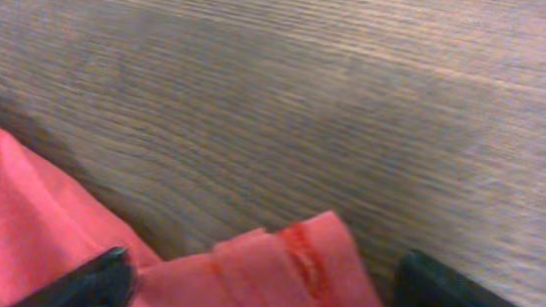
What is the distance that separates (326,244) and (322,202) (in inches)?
0.73

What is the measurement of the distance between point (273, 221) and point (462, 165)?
0.067 metres

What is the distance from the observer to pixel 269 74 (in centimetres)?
13.2

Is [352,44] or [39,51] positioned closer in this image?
[352,44]

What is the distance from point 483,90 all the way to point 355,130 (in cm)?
4.7

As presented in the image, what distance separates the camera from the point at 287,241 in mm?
101

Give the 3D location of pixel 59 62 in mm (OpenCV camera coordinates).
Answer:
(-105, -45, 153)

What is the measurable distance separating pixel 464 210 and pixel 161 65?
0.132m

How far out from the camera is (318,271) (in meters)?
0.099

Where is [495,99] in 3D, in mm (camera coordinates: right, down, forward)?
(78, -19, 114)

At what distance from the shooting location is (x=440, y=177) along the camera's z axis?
110mm

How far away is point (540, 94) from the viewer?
0.367 feet

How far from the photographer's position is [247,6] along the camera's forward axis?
0.143 meters

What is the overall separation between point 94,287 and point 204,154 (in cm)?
6.3

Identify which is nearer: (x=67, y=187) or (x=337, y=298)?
(x=337, y=298)

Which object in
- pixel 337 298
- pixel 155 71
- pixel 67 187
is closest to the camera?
pixel 337 298

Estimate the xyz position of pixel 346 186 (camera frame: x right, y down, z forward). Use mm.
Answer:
(26, 12, 115)

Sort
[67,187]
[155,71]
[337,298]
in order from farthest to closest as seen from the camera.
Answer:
[155,71]
[67,187]
[337,298]

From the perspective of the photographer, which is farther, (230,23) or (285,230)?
(230,23)

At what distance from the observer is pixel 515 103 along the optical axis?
11.3 centimetres

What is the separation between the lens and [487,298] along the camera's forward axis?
0.215 ft

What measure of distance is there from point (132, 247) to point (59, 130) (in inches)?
2.84

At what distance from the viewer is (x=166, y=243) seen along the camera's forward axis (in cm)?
12.0
